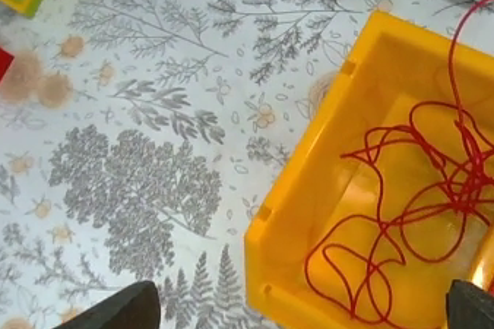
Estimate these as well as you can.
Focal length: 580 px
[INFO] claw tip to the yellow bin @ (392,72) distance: 8.7 in
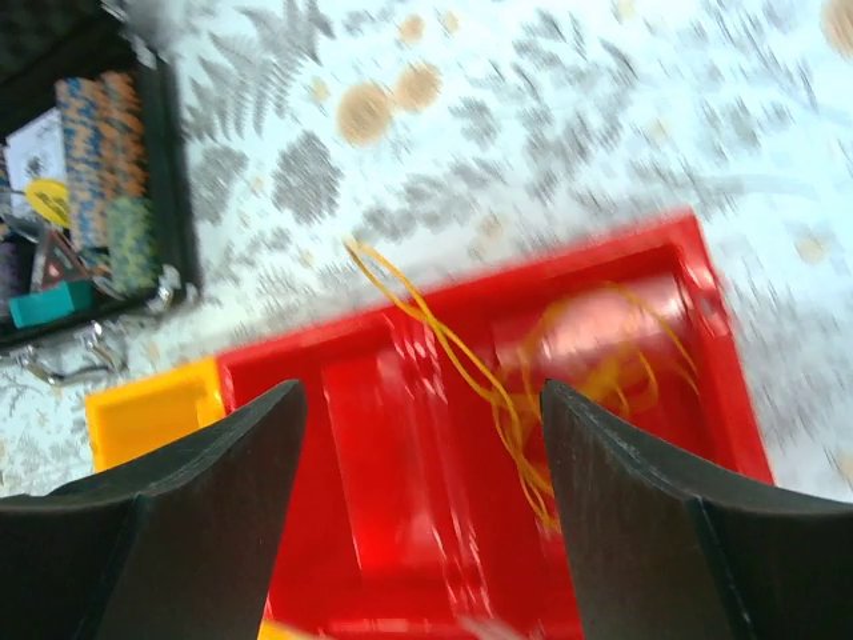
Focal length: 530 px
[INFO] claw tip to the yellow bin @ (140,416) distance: 11.0 in
